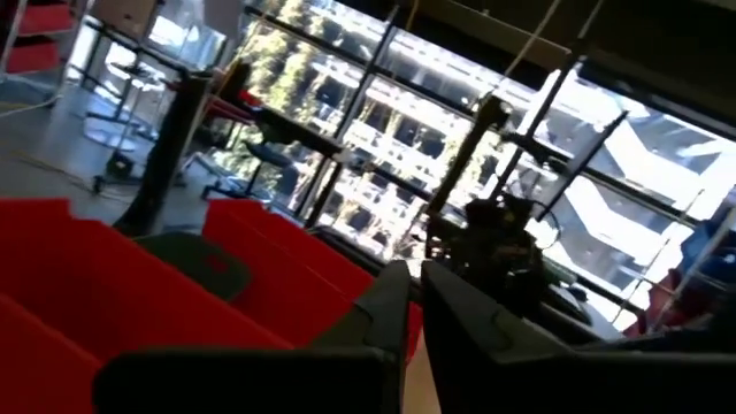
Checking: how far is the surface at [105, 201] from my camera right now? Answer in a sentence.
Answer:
Along the camera's viewing axis, the surface at [105, 201] is 2.20 m out.
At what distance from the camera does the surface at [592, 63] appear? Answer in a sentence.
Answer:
The distance between the lens and the surface at [592, 63] is 3.32 m.
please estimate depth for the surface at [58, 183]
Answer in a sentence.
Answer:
The camera depth at the surface at [58, 183] is 2.12 m.
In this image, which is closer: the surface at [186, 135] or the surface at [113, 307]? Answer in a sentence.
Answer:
Of the surface at [186, 135] and the surface at [113, 307], nearest the camera position is the surface at [113, 307].
